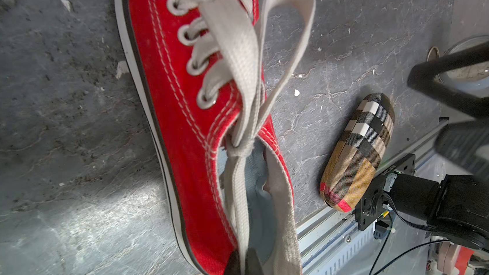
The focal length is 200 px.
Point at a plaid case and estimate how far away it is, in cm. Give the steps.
Position in the image: (358, 152)
Edge pixels: (332, 207), (386, 96)
Size in the image = sqrt((386 - 332)**2 + (207 - 96)**2) = 123 px
Physical size ~ 15.4 cm
Depth = focal length * physical size / size in the image = 200 * 15.4 / 123 = 25.0 cm
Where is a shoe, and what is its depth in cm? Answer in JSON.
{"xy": [192, 42], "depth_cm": 8.6}
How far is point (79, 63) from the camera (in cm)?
11.5
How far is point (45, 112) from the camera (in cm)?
11.1
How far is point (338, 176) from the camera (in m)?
0.233
